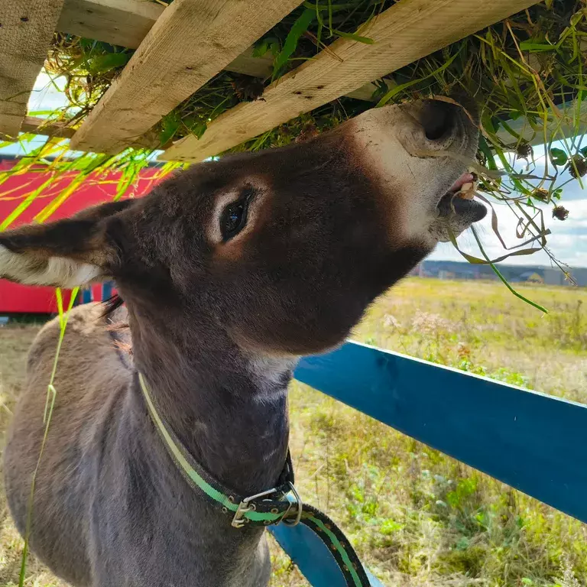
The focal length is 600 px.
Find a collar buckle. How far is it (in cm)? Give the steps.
Pixel: (248, 507)
Opposite edges: (231, 525), (274, 487)
Span in the image = sqrt((274 - 231)^2 + (525 - 487)^2) = 57 px
Real span: about 6.5 cm
Distance = focal length * real span / span in the image = 600 * 6.5 / 57 = 68.4 cm
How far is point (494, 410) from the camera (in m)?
0.700
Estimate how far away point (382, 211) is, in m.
0.599
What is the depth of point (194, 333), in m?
0.693
